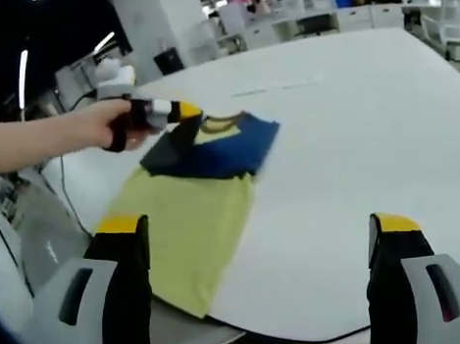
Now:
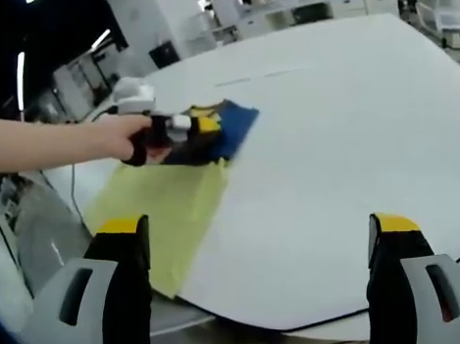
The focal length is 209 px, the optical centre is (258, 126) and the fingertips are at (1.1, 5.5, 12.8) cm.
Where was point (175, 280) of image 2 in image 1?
[205, 300]
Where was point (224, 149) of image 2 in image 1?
[248, 163]
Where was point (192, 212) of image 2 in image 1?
[219, 228]
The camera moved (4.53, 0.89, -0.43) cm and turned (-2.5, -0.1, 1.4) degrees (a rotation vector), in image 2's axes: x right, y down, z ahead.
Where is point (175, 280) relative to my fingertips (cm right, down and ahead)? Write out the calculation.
In image 1: (205, 300)
Lens distortion: too large to triangulate
Depth ≈ 19.6 cm
Right of the camera ≈ -10.5 cm
Down from the camera ≈ 19.8 cm
From the fingertips = (right, down, depth) - fingertips = (-10.5, 19.8, 19.6) - (1.1, 5.5, 12.8) = (-11.6, 14.3, 6.8) cm
Would the fingertips close on that exact spot? no
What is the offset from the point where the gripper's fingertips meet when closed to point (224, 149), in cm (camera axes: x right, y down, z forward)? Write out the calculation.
In image 1: (248, 163)
Lens distortion: small
Corrected for the turn = (248, 163) rotated by (2.5, 0.1, -1.4) degrees = (249, 154)
Parallax in x = 249 - 224 = 25 px
Pixels from centre = 249 - 258 = -9 px
Depth = (focal length * move right - pixels from centre * move ahead) / parallax = (209 * 4.53 - (-9) * (-0.43)) / 25 = (946.77 - 3.87) / 25 = 942.9 / 25 = 37.7 cm
Right of the camera ≈ -6.2 cm
Down from the camera ≈ 4.3 cm
From the fingertips = (right, down, depth) - fingertips = (-6.2, 4.3, 37.7) - (1.1, 5.5, 12.8) = (-7.3, -1.2, 24.9) cm
Would the fingertips close on that exact spot? no
